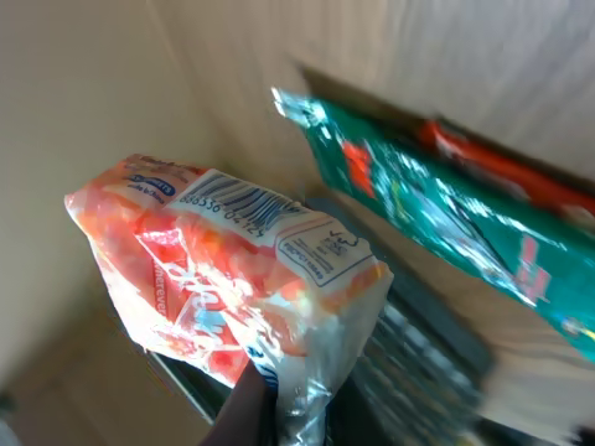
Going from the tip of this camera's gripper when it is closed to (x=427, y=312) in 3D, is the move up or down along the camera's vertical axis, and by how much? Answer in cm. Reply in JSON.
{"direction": "down", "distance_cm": 7.5}

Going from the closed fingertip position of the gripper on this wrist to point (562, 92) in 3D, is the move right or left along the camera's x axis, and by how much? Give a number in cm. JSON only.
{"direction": "right", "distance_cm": 11.2}

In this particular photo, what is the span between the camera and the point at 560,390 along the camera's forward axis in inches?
15.67

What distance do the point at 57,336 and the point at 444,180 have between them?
0.984 metres

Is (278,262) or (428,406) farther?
(428,406)

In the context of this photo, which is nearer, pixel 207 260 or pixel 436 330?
pixel 207 260

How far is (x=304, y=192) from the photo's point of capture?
60.1 centimetres

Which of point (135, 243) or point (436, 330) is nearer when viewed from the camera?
point (135, 243)

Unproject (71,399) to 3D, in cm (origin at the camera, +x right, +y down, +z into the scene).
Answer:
(-50.5, 39.4, 89.5)

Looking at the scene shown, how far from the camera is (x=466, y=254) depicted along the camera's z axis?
28.8 centimetres

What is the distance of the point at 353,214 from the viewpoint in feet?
1.643

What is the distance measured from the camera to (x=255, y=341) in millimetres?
72

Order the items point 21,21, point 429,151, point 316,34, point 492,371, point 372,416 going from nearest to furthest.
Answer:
point 372,416, point 429,151, point 316,34, point 21,21, point 492,371

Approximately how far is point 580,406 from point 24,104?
72.1 centimetres

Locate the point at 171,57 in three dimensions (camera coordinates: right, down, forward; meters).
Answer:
(-0.197, -0.260, 0.629)

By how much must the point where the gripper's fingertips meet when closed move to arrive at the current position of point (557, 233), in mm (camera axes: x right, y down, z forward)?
(128, -29, 101)

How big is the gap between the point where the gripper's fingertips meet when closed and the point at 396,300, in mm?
415

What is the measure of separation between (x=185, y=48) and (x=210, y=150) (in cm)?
34.9

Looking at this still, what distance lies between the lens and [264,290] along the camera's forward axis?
7.1 cm

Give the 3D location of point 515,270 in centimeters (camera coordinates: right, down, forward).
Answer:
(13.6, 3.0, 24.8)

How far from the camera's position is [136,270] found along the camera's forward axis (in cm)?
9.6

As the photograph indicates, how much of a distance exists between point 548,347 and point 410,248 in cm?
15.3

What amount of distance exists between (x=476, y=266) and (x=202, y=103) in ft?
1.837

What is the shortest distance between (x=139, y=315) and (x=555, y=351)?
368 millimetres

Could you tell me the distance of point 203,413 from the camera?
0.418 metres

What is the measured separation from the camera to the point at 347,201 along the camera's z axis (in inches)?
18.88

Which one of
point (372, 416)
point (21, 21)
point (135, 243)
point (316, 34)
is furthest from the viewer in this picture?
point (21, 21)
